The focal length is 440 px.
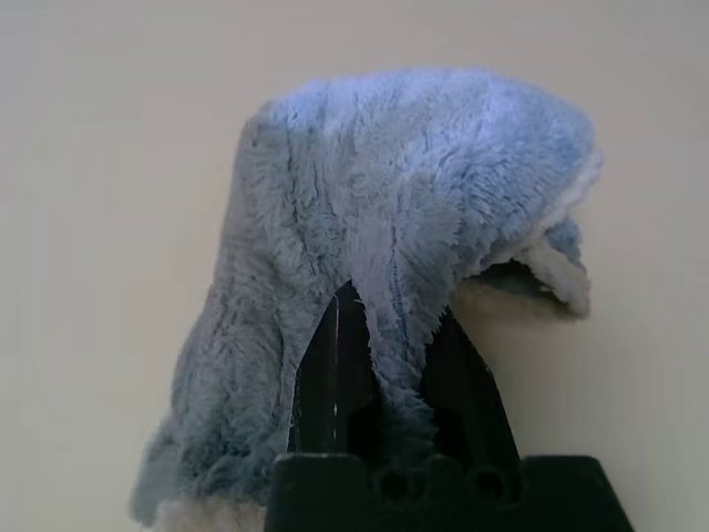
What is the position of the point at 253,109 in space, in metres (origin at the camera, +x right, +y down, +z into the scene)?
(-0.041, -0.069, 0.191)

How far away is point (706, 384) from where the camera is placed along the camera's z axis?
0.569ft

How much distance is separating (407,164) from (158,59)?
144mm

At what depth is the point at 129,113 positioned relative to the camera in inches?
7.22

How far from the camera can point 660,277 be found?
7.39 inches

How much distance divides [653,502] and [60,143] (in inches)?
10.37

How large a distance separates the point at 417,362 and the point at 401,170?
51mm

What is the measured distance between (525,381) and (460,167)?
0.327 ft

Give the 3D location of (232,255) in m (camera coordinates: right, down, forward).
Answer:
(-0.035, -0.003, 0.133)

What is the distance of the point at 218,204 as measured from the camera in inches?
6.87

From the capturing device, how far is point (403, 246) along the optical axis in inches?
4.05

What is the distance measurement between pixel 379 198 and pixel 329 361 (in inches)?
1.86

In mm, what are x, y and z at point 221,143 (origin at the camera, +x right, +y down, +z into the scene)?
(-53, -52, 184)

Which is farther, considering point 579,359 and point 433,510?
point 579,359

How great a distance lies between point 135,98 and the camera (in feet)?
0.612

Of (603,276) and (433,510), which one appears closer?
(433,510)

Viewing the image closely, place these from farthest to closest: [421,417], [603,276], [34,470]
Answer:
[603,276], [34,470], [421,417]

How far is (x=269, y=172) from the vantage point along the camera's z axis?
13.8cm

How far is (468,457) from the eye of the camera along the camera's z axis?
7.2 centimetres

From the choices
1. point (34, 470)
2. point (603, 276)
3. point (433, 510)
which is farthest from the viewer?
point (603, 276)

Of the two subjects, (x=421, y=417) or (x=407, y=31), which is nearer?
(x=421, y=417)

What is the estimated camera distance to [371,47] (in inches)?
8.32

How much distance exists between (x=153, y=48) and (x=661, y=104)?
25.0 cm
